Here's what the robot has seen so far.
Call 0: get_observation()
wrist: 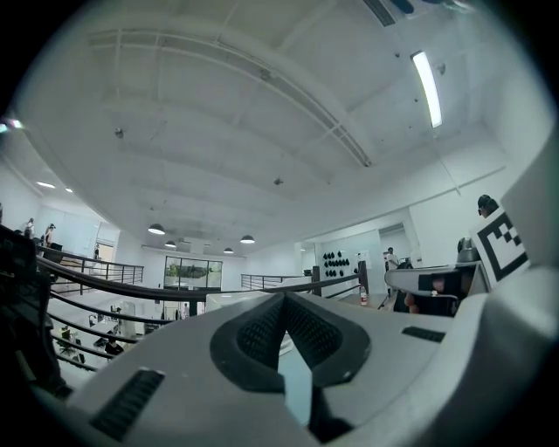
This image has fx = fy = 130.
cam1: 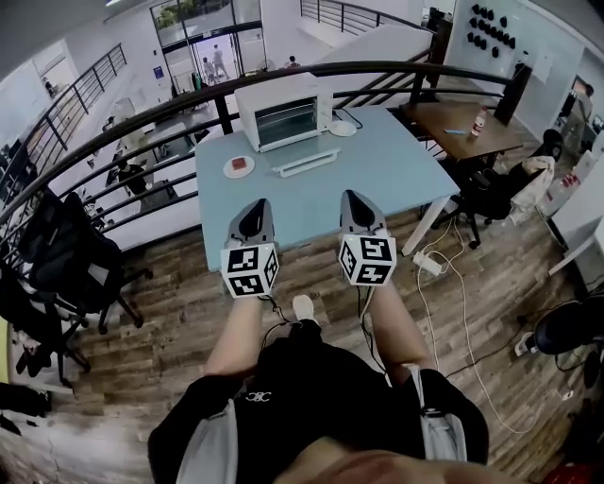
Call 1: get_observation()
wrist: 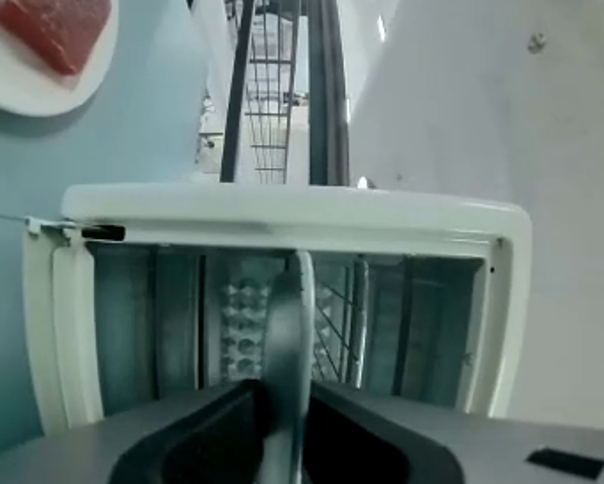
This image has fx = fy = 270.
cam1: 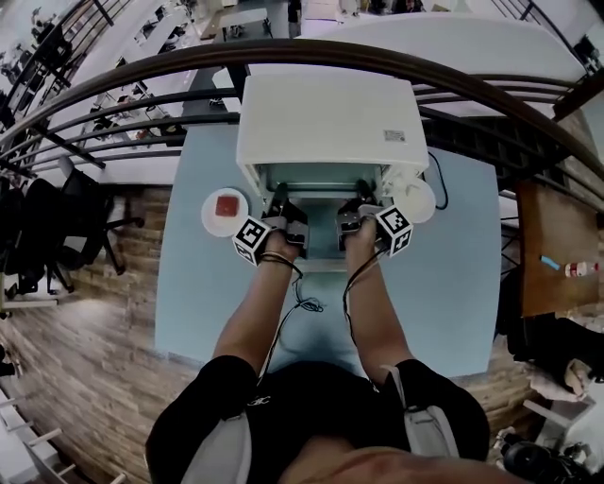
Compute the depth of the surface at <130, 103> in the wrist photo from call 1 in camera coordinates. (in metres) 0.18 meters
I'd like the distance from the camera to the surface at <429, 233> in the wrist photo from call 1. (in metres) 0.12 meters
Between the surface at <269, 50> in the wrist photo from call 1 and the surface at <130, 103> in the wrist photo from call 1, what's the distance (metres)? 3.91 meters
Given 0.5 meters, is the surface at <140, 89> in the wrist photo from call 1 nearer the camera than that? yes
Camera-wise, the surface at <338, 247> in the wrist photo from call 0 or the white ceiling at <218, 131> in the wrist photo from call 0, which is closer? the white ceiling at <218, 131> in the wrist photo from call 0
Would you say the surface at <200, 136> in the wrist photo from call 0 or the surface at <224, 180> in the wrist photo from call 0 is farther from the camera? the surface at <224, 180> in the wrist photo from call 0
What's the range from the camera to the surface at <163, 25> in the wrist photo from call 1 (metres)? 0.22 meters
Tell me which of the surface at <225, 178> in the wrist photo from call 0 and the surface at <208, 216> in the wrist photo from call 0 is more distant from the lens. the surface at <208, 216> in the wrist photo from call 0
